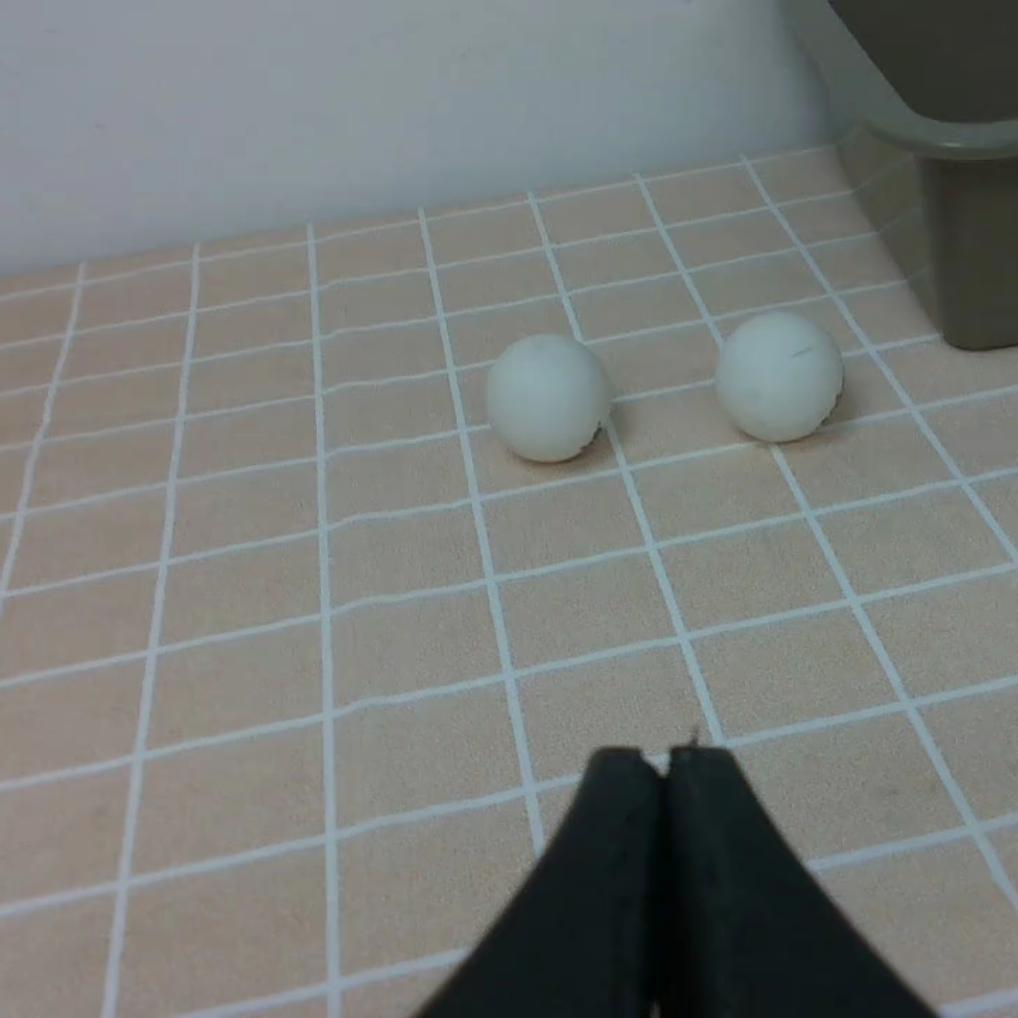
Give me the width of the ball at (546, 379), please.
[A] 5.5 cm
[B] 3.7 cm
B
